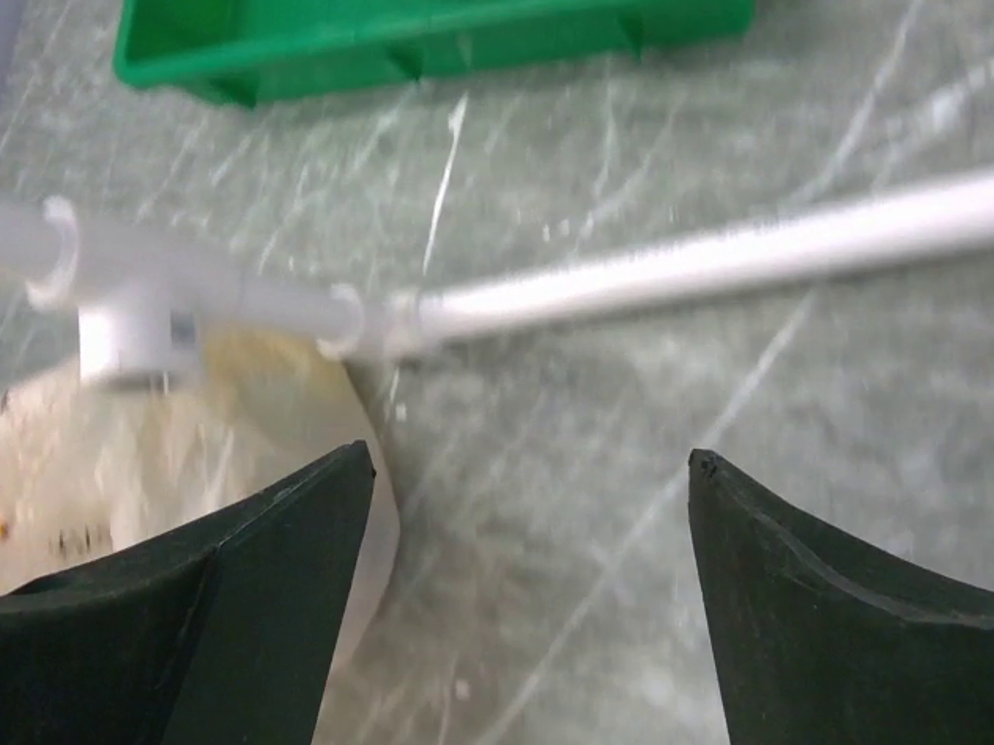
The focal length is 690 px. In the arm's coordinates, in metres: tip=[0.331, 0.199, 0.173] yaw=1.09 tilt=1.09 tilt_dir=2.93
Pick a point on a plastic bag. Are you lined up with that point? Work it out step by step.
Plastic bag: pixel (77, 468)
Where the gripper would land if it went straight down: (712, 472)
Gap right in the picture ~ -0.267 m
Gap up in the picture ~ 0.002 m
Picture right, in the arm's axes = (cos(yaw), sin(yaw)) = (cos(1.09), sin(1.09)) = (0.462, 0.887)
Picture up, in the arm's axes = (-sin(yaw), cos(yaw)) = (-0.887, 0.462)
Move = gap right * picture right + gap up * picture up = -0.267 * (0.462, 0.887) + 0.002 * (-0.887, 0.462) = (-0.125, -0.236) m
Target = tip + move = (0.331, 0.199) + (-0.125, -0.236) = (0.206, -0.037) m
Distance to move = sqrt((-0.125)**2 + (-0.236)**2) = 0.267 m
Lined up (within 0.02 m)? 0.267 >= 0.02, so no
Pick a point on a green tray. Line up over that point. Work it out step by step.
Green tray: pixel (248, 54)
Where the gripper would land if it went straight down: (712, 472)
Gap right in the picture ~ -0.211 m
Gap up in the picture ~ 0.214 m
Picture right, in the arm's axes = (cos(yaw), sin(yaw)) = (cos(1.09), sin(1.09)) = (0.462, 0.887)
Picture up, in the arm's axes = (-sin(yaw), cos(yaw)) = (-0.887, 0.462)
Move = gap right * picture right + gap up * picture up = -0.211 * (0.462, 0.887) + 0.214 * (-0.887, 0.462) = (-0.287, -0.088) m
Target = tip + move = (0.331, 0.199) + (-0.287, -0.088) = (0.044, 0.111) m
Distance to move = sqrt((-0.287)**2 + (-0.088)**2) = 0.300 m
Already lined up (within 0.02 m)? 0.300 >= 0.02, so no
